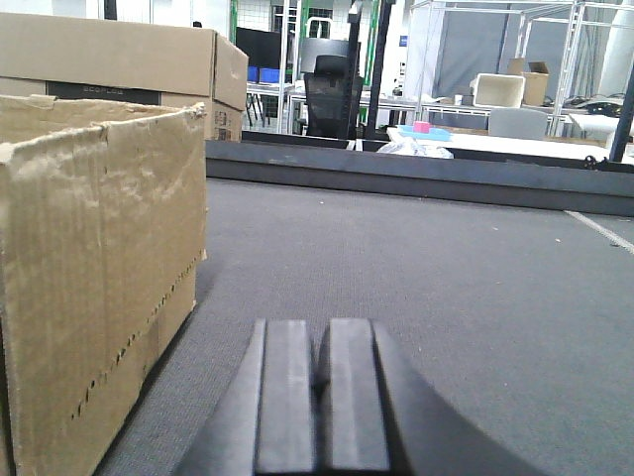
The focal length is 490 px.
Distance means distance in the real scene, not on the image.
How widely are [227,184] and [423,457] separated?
127.4 centimetres

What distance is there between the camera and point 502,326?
491 millimetres

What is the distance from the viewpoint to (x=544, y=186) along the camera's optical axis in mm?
1171

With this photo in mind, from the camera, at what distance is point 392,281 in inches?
22.87

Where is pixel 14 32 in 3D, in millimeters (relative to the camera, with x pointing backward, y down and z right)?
(-1299, -502, -799)

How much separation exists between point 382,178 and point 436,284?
2.359 feet

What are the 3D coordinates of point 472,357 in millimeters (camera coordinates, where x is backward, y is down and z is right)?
(-432, 119, 136)

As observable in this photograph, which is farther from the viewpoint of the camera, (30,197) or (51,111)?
(51,111)

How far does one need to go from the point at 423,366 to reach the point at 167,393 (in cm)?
20.6

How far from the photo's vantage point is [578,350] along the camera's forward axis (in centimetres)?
45.5

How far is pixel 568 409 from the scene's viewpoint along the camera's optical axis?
37.0 cm

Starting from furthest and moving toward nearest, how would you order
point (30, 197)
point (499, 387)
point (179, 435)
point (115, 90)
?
point (115, 90) > point (499, 387) > point (179, 435) > point (30, 197)

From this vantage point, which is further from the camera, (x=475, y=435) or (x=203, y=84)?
(x=203, y=84)

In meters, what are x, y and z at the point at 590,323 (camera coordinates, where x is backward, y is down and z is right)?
(-0.511, 0.105, 0.282)

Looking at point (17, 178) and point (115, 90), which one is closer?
point (17, 178)

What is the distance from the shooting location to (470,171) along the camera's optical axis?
1.208 m

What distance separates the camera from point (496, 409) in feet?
1.193

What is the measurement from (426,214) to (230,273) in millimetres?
422

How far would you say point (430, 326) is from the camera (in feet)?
1.578

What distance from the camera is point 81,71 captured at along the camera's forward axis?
142.5 centimetres

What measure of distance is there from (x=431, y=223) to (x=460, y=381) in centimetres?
44.2

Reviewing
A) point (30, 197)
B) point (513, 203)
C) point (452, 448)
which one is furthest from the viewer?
point (513, 203)
